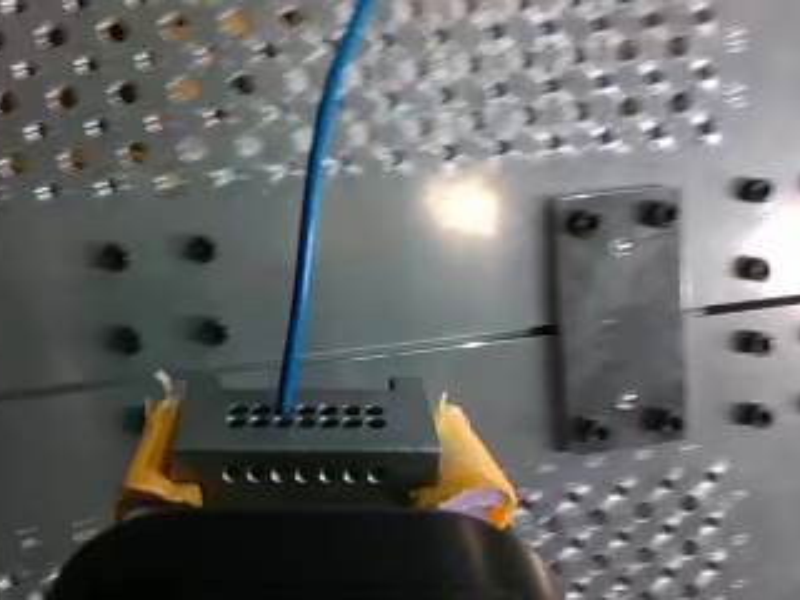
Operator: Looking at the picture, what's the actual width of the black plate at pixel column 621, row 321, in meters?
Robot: Edge to edge, the black plate at pixel column 621, row 321 spans 0.051 m.
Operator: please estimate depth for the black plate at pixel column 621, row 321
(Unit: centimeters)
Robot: The black plate at pixel column 621, row 321 is at a depth of 28.7 cm.
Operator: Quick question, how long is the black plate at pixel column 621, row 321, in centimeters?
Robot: Taking its longest dimension, the black plate at pixel column 621, row 321 measures about 10.0 cm.
